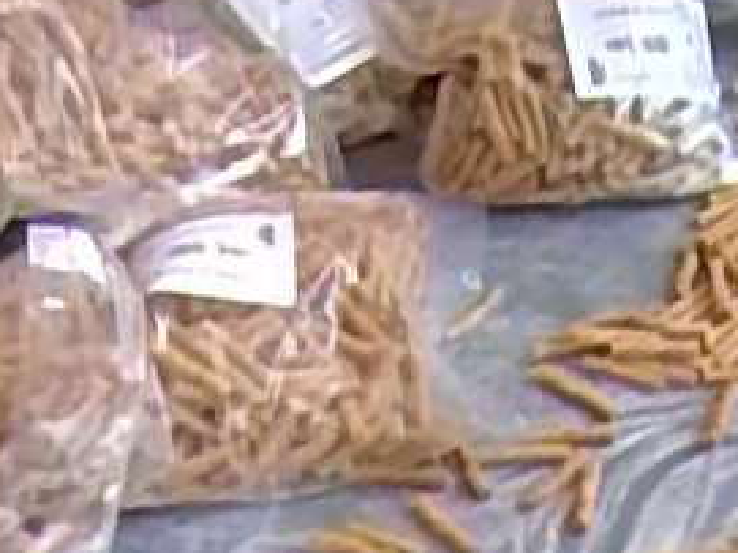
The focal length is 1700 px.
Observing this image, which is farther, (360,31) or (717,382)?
(360,31)

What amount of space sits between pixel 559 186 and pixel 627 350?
12.3cm

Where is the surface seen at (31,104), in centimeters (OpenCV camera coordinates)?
(-17.9, -9.2, 92.2)

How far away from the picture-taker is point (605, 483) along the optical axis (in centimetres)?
86.9

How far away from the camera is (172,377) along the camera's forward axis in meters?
0.88

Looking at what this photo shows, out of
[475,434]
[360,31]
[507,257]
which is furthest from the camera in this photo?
[360,31]

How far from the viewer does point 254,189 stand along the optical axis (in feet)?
3.26

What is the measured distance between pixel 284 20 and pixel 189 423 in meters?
0.32

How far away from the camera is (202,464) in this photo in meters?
0.88

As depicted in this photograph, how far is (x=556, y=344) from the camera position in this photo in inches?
37.36

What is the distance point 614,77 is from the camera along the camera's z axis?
3.336ft

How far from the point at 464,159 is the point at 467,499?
0.24 m

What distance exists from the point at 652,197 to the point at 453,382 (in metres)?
0.19

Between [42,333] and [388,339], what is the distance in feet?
0.64

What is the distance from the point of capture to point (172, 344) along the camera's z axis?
0.88 meters

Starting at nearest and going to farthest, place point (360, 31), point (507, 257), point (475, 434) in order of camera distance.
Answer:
point (475, 434) < point (507, 257) < point (360, 31)

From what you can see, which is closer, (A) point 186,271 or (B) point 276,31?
(A) point 186,271

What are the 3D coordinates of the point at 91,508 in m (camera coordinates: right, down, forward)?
(-0.133, 0.111, 0.835)

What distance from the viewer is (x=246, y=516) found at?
0.89 metres

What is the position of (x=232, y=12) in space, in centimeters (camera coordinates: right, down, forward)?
(-8.6, -16.8, 108.7)

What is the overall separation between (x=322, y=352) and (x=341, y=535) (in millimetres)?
98

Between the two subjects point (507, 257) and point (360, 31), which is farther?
point (360, 31)

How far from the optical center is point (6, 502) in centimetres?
81.3
